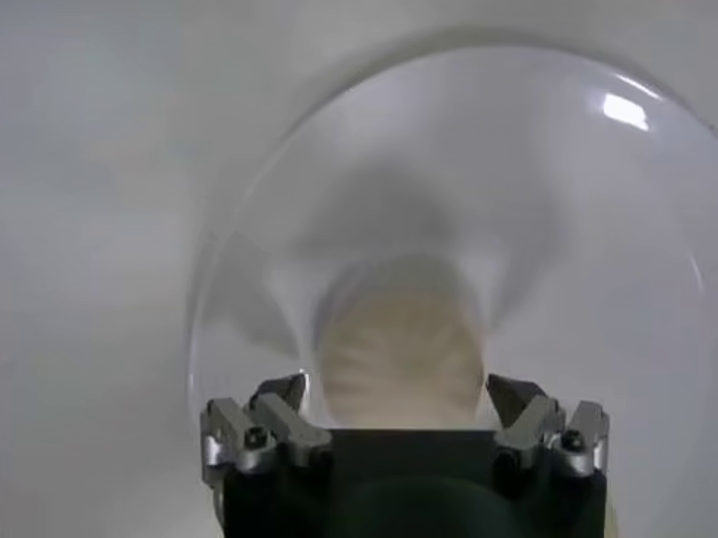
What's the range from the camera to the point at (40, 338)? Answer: about 24.1 cm
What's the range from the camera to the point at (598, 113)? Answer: about 25.3 cm
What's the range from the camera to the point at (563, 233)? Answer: about 25.9 cm
